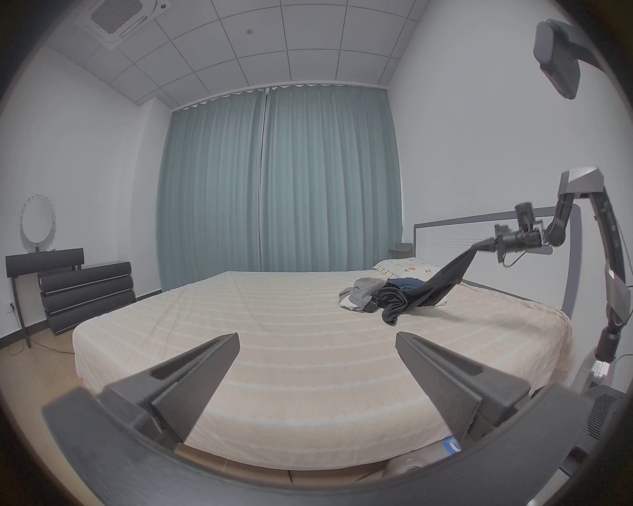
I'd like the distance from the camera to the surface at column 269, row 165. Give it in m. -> about 1.854 meters
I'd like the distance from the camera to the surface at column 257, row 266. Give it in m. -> about 1.934 meters
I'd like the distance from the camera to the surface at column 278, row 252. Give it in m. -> about 1.928 meters
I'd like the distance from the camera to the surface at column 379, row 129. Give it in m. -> about 1.830 meters
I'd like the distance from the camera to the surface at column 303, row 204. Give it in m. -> about 1.892 meters
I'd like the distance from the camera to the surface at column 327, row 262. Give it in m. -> about 1.939 meters
